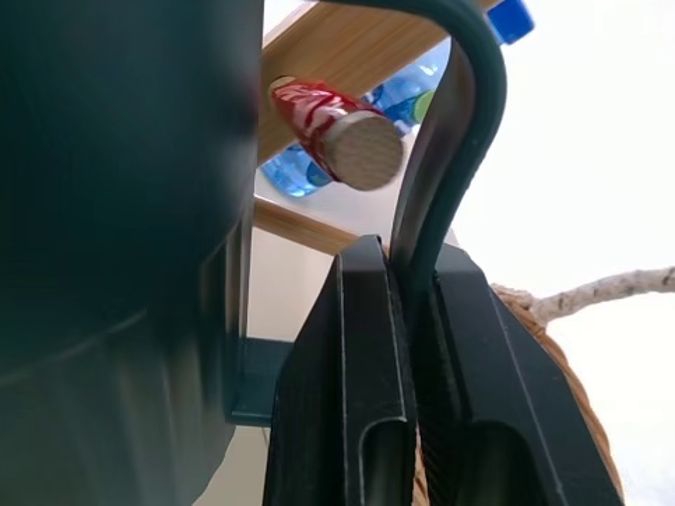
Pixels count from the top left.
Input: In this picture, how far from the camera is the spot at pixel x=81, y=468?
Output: 8.3 centimeters.
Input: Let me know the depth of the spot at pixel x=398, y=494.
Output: 6.4 centimeters.
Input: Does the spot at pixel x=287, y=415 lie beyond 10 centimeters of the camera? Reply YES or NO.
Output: NO.
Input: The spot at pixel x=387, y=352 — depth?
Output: 6.4 centimeters.
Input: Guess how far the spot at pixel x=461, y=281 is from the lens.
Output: 7.5 centimeters.
